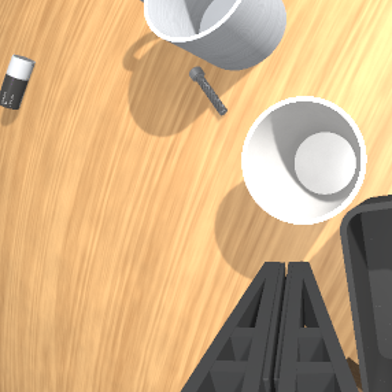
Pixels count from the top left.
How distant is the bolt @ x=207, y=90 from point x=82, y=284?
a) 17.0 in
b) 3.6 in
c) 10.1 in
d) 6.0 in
c
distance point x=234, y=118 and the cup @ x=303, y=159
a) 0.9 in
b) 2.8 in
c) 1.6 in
b
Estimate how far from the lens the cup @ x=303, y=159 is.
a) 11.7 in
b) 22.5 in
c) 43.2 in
a
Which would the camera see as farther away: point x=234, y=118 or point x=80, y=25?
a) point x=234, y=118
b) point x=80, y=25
b
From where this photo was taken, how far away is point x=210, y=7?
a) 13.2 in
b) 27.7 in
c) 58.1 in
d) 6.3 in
a
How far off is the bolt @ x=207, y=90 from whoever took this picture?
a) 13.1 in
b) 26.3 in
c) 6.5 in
a
